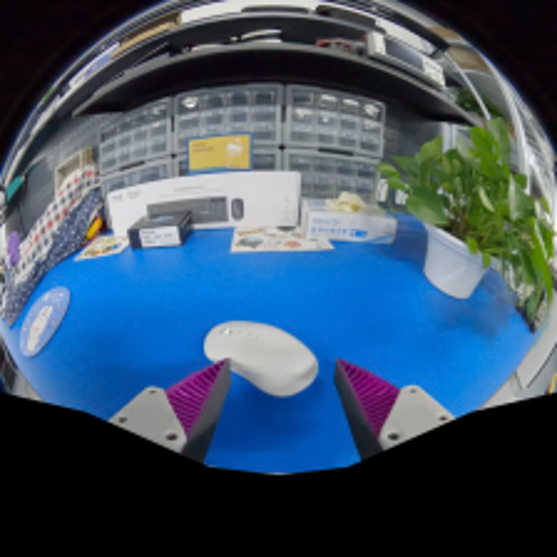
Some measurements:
Question: Is the point at (319, 202) at less than 100cm from the camera?
A) No
B) Yes
Answer: B) Yes

Question: Work out how far the point at (322, 433) is from the point at (331, 423). Measure in cm.
Answer: 1.4cm

Question: How far is the point at (125, 239) located from the point at (319, 202)?
A) 11.9cm
B) 51.8cm
C) 31.7cm
D) 19.4cm
Answer: B) 51.8cm

Question: Need depth of the point at (125, 239) from the camera.
A) 47.6cm
B) 67.8cm
C) 33.4cm
D) 23.4cm
Answer: A) 47.6cm

